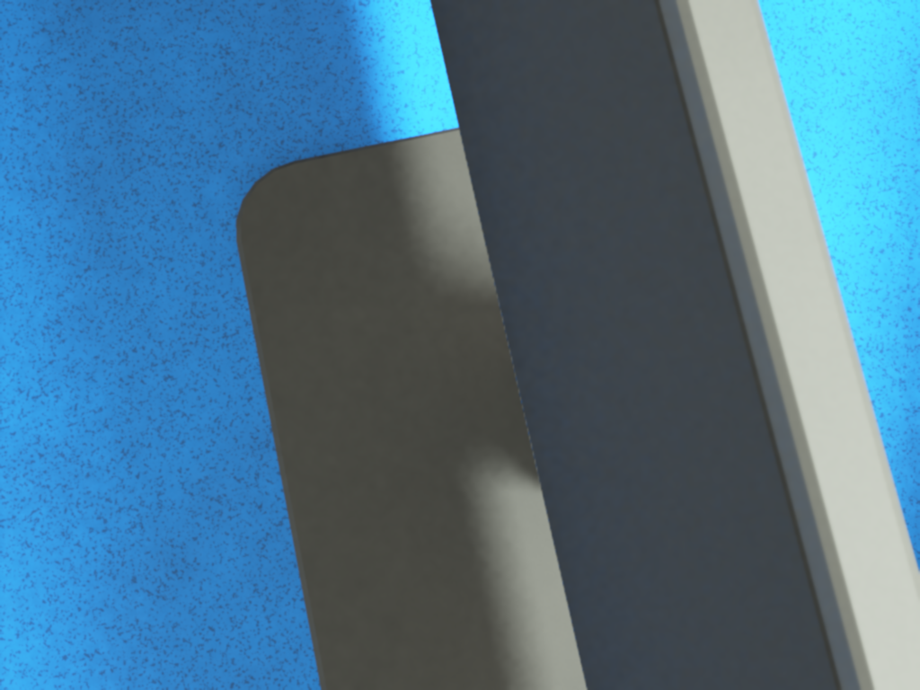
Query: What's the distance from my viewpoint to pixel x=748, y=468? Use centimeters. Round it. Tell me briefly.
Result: Depth: 18 centimetres.
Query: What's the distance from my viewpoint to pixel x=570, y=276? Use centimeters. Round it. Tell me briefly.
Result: Depth: 32 centimetres.
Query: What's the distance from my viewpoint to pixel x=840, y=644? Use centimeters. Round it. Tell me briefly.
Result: Depth: 16 centimetres.
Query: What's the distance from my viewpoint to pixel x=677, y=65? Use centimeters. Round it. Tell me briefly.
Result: Depth: 18 centimetres.
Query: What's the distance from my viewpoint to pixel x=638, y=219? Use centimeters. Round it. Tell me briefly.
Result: Depth: 22 centimetres.
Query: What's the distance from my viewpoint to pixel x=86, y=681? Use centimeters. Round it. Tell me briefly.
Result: Depth: 58 centimetres.
